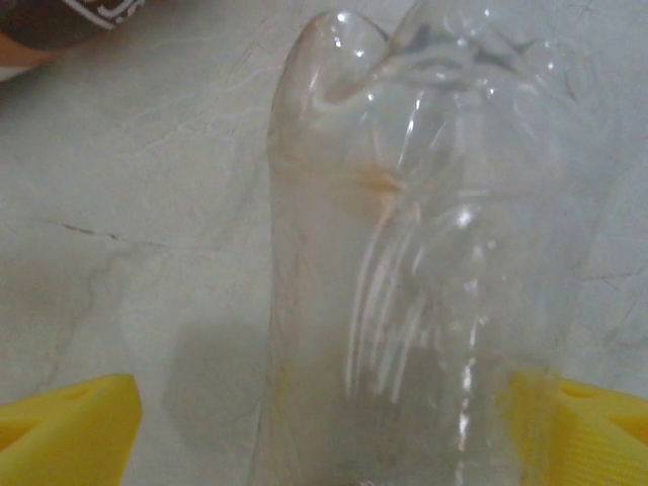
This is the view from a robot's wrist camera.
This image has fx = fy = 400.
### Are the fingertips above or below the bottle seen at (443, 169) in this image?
below

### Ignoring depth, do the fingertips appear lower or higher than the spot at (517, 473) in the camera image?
higher

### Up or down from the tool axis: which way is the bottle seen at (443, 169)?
up

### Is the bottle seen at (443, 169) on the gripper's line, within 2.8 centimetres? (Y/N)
N

